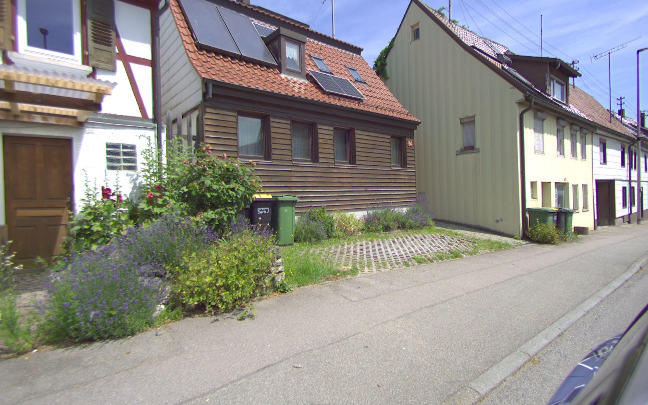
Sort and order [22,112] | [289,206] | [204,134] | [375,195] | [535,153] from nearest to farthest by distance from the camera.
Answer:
[22,112] < [204,134] < [289,206] < [375,195] < [535,153]

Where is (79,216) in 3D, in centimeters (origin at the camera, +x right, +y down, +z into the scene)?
(-399, 29, 556)

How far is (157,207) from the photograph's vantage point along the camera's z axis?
4915mm

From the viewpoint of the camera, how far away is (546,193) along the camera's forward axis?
41.5ft

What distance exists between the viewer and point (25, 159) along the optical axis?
529 cm

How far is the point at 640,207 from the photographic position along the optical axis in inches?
842

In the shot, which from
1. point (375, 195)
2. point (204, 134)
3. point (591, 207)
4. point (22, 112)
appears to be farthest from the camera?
point (591, 207)

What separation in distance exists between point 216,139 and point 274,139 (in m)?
1.44

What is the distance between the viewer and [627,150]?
19761mm

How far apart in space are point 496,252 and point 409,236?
222cm

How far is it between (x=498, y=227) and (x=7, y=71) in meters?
12.3

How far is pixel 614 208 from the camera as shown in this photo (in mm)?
17933

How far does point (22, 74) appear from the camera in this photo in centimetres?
342

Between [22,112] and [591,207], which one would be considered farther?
[591,207]

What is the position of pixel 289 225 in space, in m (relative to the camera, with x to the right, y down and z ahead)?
(-0.67, 0.57, 7.35)

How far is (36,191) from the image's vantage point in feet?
17.6

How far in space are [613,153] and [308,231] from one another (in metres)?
18.8

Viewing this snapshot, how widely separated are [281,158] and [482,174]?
7474 mm

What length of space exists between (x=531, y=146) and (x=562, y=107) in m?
2.43

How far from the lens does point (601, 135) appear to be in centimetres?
1665

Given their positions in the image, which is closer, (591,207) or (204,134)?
(204,134)

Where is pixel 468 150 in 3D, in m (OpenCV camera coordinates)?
(5.32, -1.67, 11.98)

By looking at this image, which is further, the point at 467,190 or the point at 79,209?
the point at 467,190
